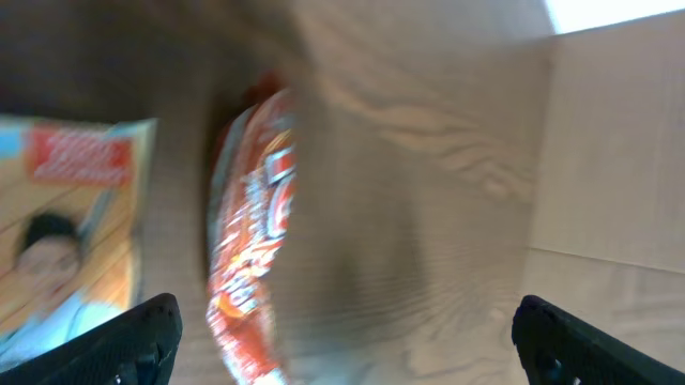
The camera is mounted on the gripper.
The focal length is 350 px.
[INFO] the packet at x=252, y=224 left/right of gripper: left
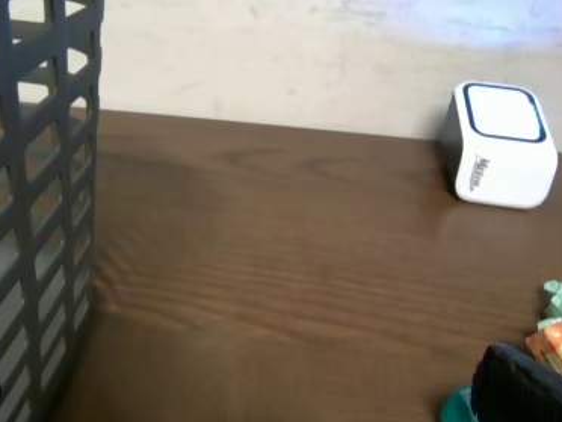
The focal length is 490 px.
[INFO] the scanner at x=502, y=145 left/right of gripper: right
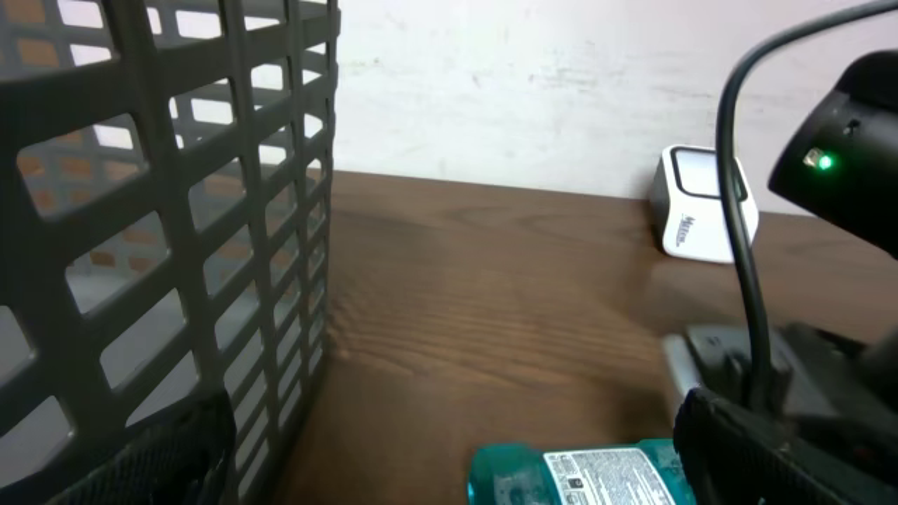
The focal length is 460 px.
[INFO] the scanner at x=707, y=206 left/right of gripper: right
